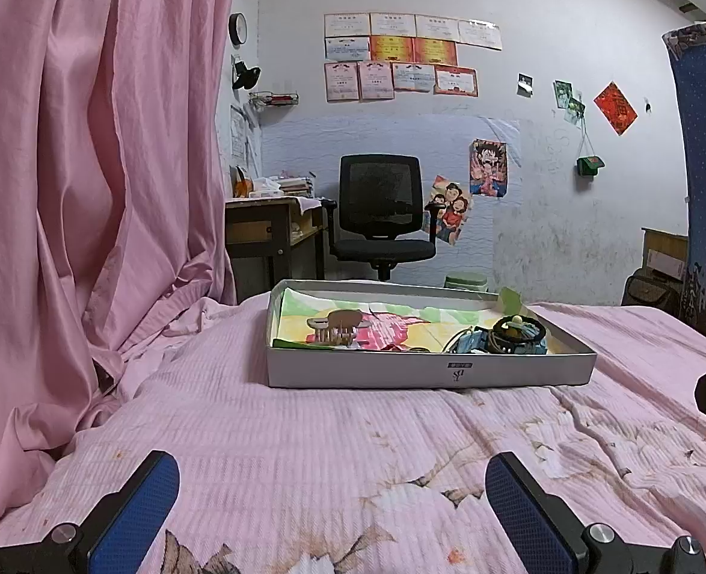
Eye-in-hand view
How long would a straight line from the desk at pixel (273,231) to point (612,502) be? About 1086 mm
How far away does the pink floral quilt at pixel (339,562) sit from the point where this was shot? About 117 mm
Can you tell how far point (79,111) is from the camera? About 407 mm
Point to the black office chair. (381,213)
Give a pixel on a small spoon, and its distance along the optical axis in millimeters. I don't see any small spoon in this image.
